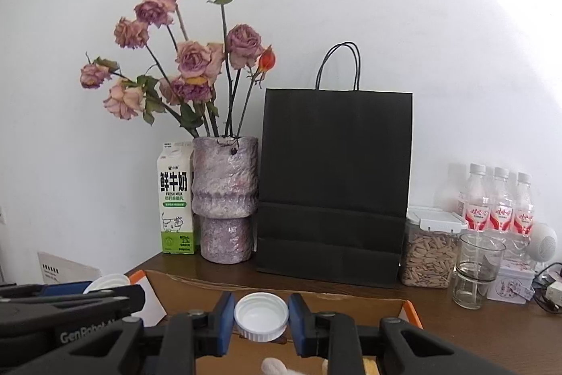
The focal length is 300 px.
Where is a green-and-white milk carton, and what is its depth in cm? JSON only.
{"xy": [176, 200], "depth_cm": 59.5}
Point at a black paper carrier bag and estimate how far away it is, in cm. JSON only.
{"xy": [335, 188], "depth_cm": 48.3}
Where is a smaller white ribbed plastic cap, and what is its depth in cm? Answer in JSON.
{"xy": [261, 317], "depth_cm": 12.6}
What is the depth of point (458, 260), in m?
0.42
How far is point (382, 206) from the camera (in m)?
0.46
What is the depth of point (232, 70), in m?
0.46
